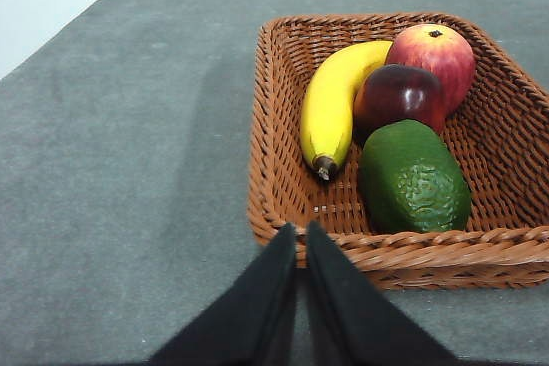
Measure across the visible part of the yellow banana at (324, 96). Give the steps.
True size ≈ 3.8 cm
Opposite edges: (307, 89), (352, 108)
Size in pixels = √((352 - 307)² + (108 - 89)²) = 49 px
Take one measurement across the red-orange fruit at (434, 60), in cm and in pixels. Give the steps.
True size ≈ 6.9 cm
Opposite edges: (406, 28), (465, 95)
Size in pixels = √((465 - 406)² + (95 - 28)²) = 89 px
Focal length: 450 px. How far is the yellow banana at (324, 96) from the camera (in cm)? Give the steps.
Depth = focal length · true size / size in pixels = 450 · 3.8 / 49 = 34.9 cm
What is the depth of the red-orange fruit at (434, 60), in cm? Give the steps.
Depth = focal length · true size / size in pixels = 450 · 6.9 / 89 = 34.9 cm
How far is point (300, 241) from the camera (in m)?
0.170
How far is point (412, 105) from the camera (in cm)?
29.9
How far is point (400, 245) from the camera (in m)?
0.196
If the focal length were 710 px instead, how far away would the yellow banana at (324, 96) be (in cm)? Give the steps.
Depth = focal length · true size / size in pixels = 710 · 3.8 / 49 = 55.1 cm
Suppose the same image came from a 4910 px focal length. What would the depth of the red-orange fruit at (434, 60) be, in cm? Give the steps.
Depth = focal length · true size / size in pixels = 4910 · 6.9 / 89 = 380.7 cm
